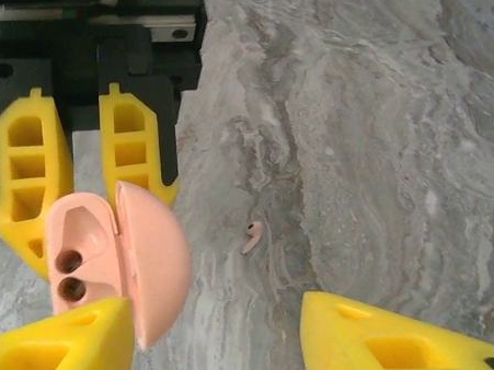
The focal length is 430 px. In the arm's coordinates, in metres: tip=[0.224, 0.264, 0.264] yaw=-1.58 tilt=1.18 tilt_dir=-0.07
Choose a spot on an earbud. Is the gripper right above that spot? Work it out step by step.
Earbud: pixel (256, 227)
Spot straight below the gripper: below the picture
Offset right in the picture: about 0.070 m
Offset up in the picture: about 0.177 m
Picture right, in the arm's axes = (cos(yaw), sin(yaw)) = (cos(-1.58), sin(-1.58)) = (-0.009, -1.000)
Picture up, in the arm's axes = (-sin(yaw), cos(yaw)) = (1.000, -0.009)
Move = offset right * picture right + offset up * picture up = 0.070 * (-0.009, -1.000) + 0.177 * (1.000, -0.009) = (0.176, -0.072) m
New position = tip + move = (0.224, 0.264) + (0.176, -0.072) = (0.400, 0.192) m
Distance to move = sqrt(0.176^2 + (-0.072)^2) = 0.190 m
Lined up (within 0.02 m)? 0.190 >= 0.02, so no
